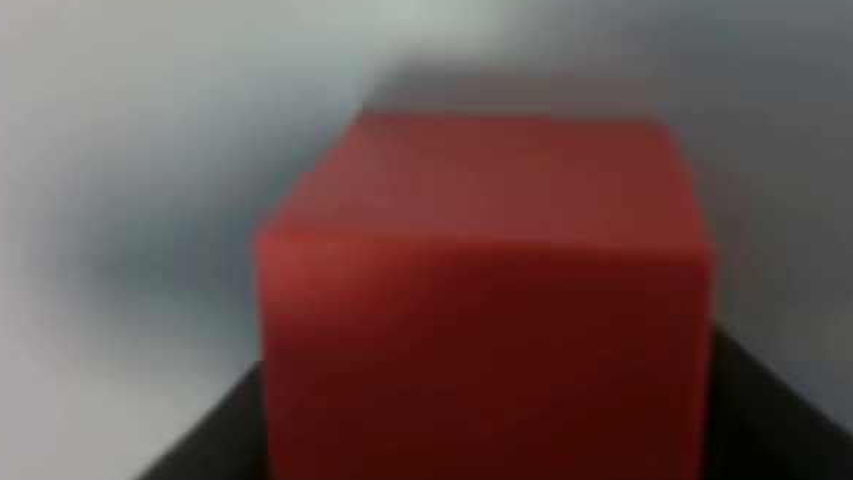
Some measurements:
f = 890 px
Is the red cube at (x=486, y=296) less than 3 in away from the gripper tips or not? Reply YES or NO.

YES.

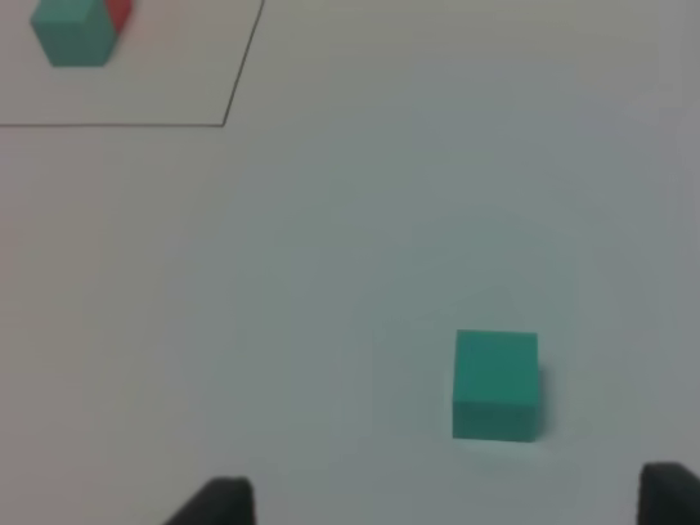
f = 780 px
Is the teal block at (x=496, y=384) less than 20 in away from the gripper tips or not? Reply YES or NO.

YES.

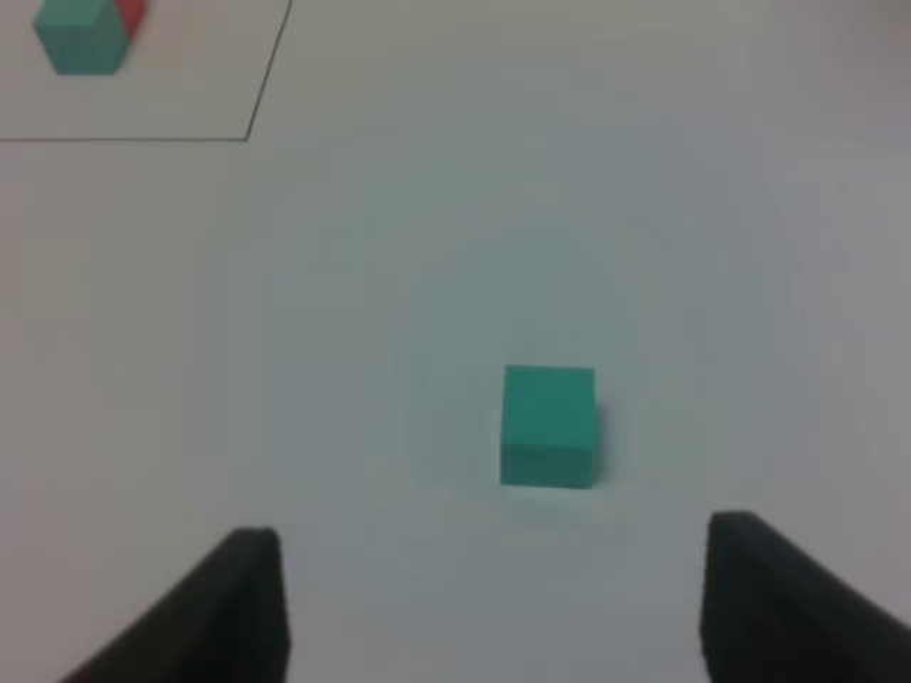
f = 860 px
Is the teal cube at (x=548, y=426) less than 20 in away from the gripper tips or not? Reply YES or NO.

YES.

